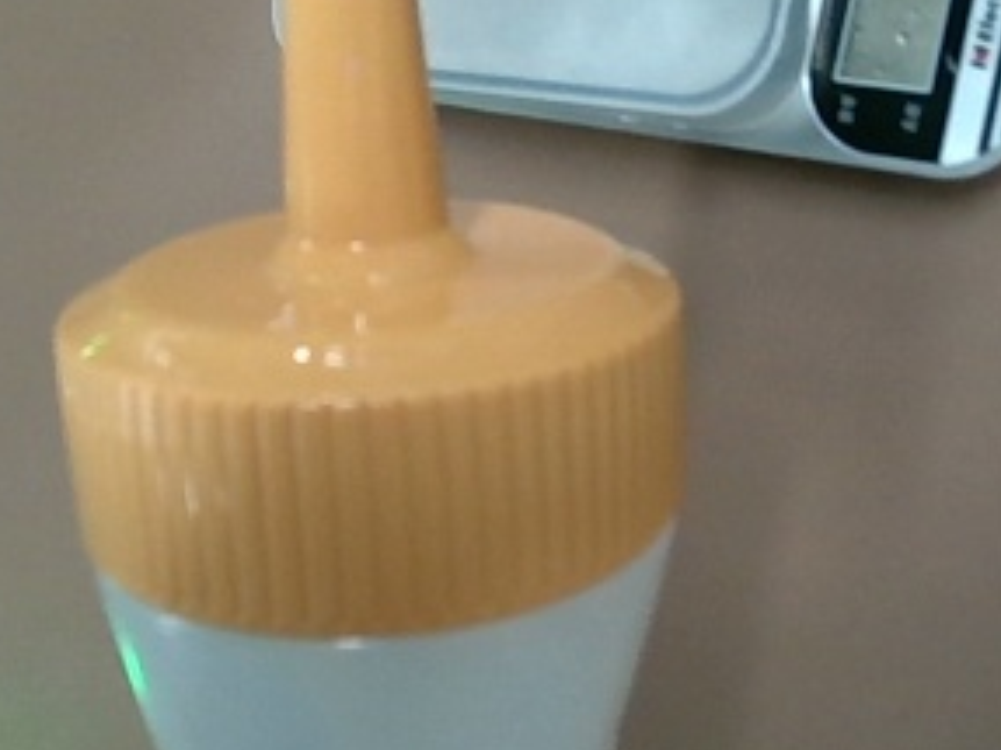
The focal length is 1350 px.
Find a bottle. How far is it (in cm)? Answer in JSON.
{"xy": [374, 413], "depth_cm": 8.0}
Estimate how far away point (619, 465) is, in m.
0.090
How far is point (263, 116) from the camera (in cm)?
40.8
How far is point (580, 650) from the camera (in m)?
0.094
